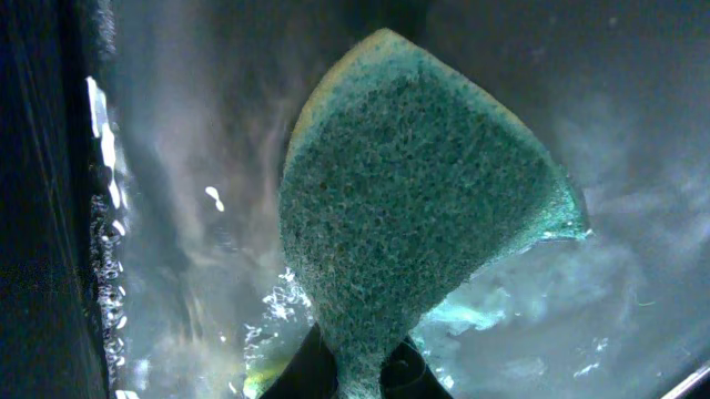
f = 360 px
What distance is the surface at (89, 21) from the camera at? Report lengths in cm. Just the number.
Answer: 6.7
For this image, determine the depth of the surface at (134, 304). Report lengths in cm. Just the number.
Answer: 10.3
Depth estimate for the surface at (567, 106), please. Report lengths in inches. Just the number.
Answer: 2.9
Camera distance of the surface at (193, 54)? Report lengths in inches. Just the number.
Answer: 2.8
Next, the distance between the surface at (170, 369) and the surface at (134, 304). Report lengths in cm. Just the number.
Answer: 3.0
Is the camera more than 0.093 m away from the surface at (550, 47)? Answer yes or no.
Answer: No
